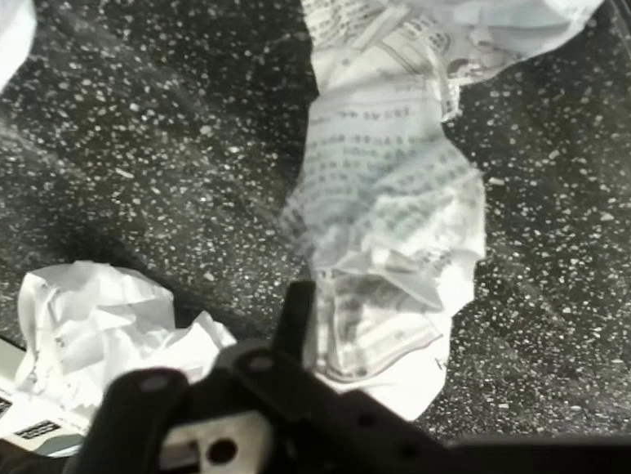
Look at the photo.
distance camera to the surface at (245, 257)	268 millimetres
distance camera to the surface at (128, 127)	222 millimetres
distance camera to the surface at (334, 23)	161 millimetres
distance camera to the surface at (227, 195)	240 millimetres
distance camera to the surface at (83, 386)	235 millimetres
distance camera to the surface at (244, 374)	114 millimetres
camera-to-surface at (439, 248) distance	139 millimetres
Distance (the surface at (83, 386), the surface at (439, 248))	159 millimetres
